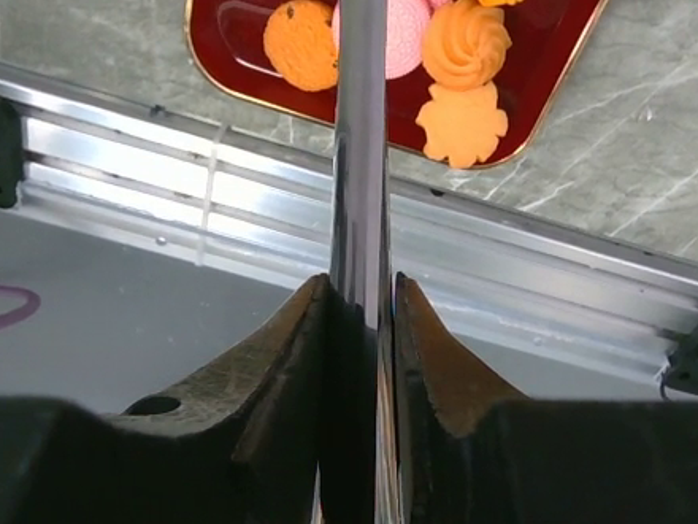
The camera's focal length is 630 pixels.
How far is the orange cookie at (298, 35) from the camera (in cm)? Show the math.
Real size ≈ 4.1 cm
Endpoints: (295, 1), (304, 89)
Size in pixels = √((304 - 295)² + (89 - 1)²) = 88 px
Distance = focal length · real size / size in pixels = 630 · 4.1 / 88 = 29.4 cm
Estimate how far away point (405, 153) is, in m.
0.327
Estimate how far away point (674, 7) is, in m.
0.273
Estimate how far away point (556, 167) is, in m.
0.325
